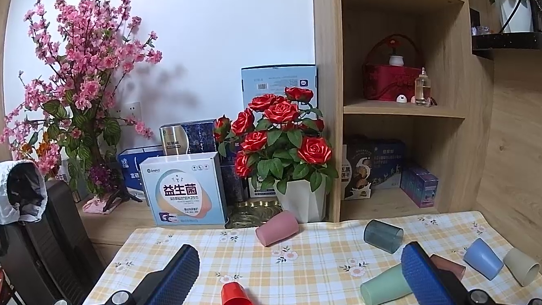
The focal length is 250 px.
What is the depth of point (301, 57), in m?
0.90
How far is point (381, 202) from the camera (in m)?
0.92
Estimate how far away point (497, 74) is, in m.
0.57
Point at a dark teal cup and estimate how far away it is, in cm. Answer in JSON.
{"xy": [383, 236], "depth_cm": 61.0}
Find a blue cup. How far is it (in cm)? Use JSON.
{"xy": [482, 259], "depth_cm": 46.9}
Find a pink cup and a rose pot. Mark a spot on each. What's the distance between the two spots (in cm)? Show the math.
Pink cup: pixel (277, 228), depth ≈ 65.8 cm
Rose pot: pixel (296, 187), depth ≈ 68.8 cm
Gap in the image plane ≈ 12.0 cm
Depth gap = 68.8 - 65.8 = 3.0 cm
Distance = √(gap in the image plane² + depth gap²) = √(12.0² + 3.0²) = 12.4 cm
